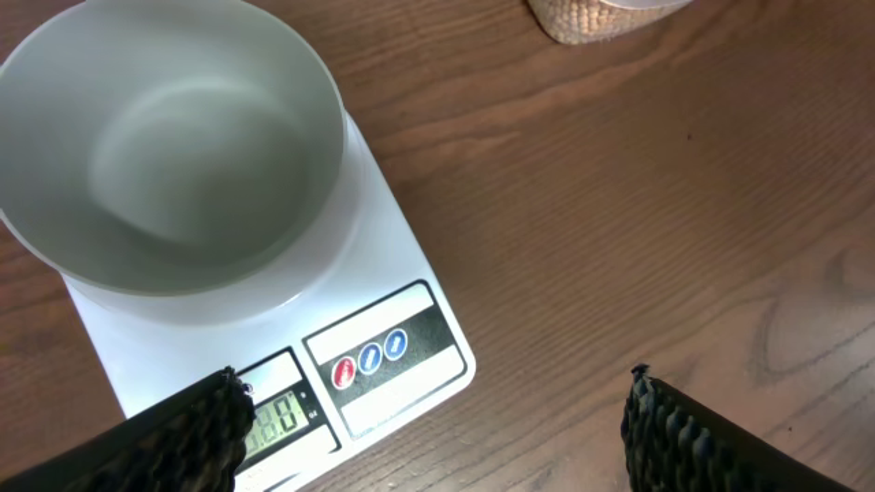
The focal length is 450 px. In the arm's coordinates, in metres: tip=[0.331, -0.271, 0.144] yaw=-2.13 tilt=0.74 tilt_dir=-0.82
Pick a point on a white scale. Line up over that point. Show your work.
White scale: at (409, 390)
Where the gripper would land: (377, 378)
Offset right in the image ≈ 0.016 m
Offset up in the image ≈ -0.005 m
Image right, in the arm's axes = (cos(yaw), sin(yaw)) = (cos(-2.13), sin(-2.13)) = (-0.531, -0.848)
Image up, in the arm's axes = (-sin(yaw), cos(yaw)) = (0.848, -0.531)
Move = offset right * image right + offset up * image up = 0.016 * (-0.531, -0.848) + (-0.005) * (0.848, -0.531) = (-0.013, -0.011) m
Target = tip + move = (0.331, -0.271) + (-0.013, -0.011) = (0.318, -0.282) m
Distance to move = sqrt((-0.013)^2 + (-0.011)^2) = 0.017 m
Lined up already (within 0.02 m)? 0.017 < 0.02, so yes
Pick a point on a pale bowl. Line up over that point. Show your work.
Pale bowl: at (163, 151)
Where the gripper would land: (377, 378)
Offset right in the image ≈ -0.103 m
Offset up in the image ≈ 0.098 m
Image right, in the arm's axes = (cos(yaw), sin(yaw)) = (cos(-2.13), sin(-2.13)) = (-0.531, -0.848)
Image up, in the arm's axes = (-sin(yaw), cos(yaw)) = (0.848, -0.531)
Move = offset right * image right + offset up * image up = -0.103 * (-0.531, -0.848) + 0.098 * (0.848, -0.531) = (0.138, 0.035) m
Target = tip + move = (0.331, -0.271) + (0.138, 0.035) = (0.469, -0.236) m
Distance to move = sqrt(0.138^2 + 0.035^2) = 0.142 m
Lined up already (within 0.02 m)? 0.142 >= 0.02, so no
